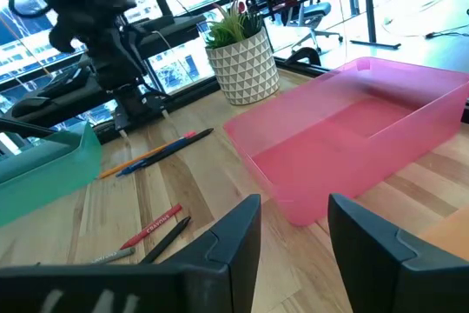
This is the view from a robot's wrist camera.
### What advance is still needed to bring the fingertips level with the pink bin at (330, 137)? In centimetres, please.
It's 30.4 centimetres.

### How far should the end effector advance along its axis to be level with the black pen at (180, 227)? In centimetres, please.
I'd say 19.5 centimetres.

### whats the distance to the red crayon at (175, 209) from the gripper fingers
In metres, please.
0.308 metres, roughly.

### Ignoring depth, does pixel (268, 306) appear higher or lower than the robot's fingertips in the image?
In the image, pixel (268, 306) appears lower than the robot's fingertips.

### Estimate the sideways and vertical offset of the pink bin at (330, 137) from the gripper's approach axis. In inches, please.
The gripper should go 3.0 inches to the right and 2.5 inches down.

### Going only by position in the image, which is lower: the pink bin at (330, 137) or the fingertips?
In the image, the fingertips appear lower than the pink bin at (330, 137).

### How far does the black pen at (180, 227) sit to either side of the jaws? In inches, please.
My estimate is 4.8 inches to the left.

